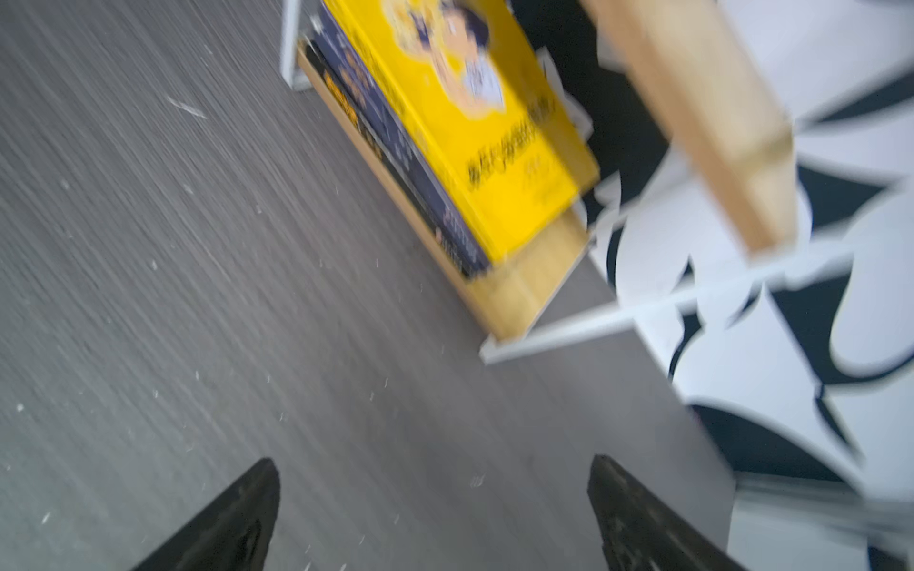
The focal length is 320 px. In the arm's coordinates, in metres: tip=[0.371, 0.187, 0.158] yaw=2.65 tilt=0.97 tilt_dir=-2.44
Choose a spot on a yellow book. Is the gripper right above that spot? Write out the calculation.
Yellow book: pixel (475, 123)
Spot straight below the gripper: (328, 453)
Error right in the image ≈ 0.059 m
Error up in the image ≈ 0.209 m
Image right, in the arm's axes = (cos(yaw), sin(yaw)) = (cos(2.65), sin(2.65)) = (-0.882, 0.472)
Image up, in the arm's axes = (-sin(yaw), cos(yaw)) = (-0.472, -0.882)
Move = error right × image right + error up × image up = 0.059 × (-0.882, 0.472) + 0.209 × (-0.472, -0.882) = (-0.151, -0.156) m
New position = tip + move = (0.371, 0.187) + (-0.151, -0.156) = (0.220, 0.031) m
Length of the move = √((-0.151)² + (-0.156)²) = 0.217 m
Lined up (within 0.02 m)? 0.217 ≥ 0.02, so no
